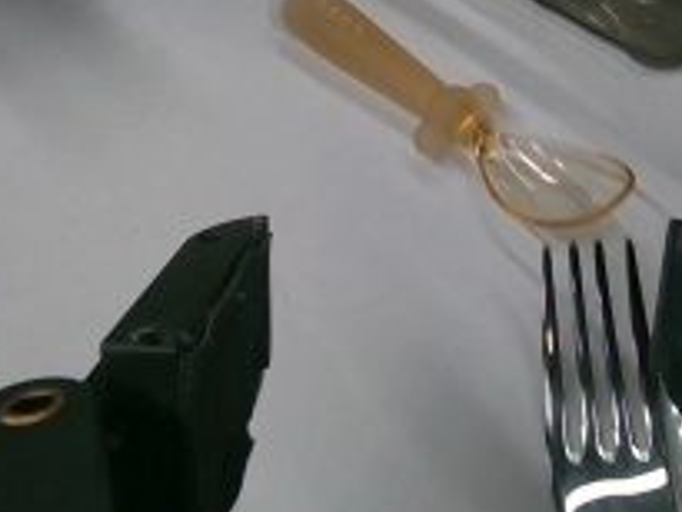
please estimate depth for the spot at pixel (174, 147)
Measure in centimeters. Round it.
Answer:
22 centimeters.
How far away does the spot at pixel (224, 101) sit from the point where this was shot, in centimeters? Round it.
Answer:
22 centimeters.
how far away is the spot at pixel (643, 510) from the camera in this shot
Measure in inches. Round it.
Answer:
5 inches.
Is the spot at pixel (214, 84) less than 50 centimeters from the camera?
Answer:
Yes.
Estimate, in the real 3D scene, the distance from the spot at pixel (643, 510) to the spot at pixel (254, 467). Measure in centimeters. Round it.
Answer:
8 centimeters.
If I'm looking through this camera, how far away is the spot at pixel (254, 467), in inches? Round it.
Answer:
6 inches.
